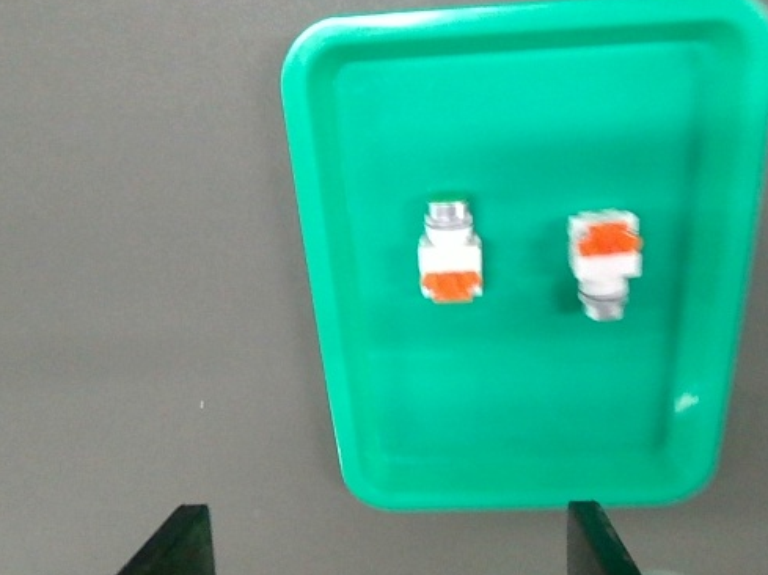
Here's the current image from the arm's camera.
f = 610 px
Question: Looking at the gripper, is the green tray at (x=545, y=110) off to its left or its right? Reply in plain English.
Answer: Pretty sure it's right.

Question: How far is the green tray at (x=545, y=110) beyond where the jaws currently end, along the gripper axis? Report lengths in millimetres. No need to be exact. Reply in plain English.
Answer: Something like 205 mm.

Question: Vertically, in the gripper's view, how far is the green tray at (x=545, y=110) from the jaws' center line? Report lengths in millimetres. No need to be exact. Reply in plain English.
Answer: 163 mm up.

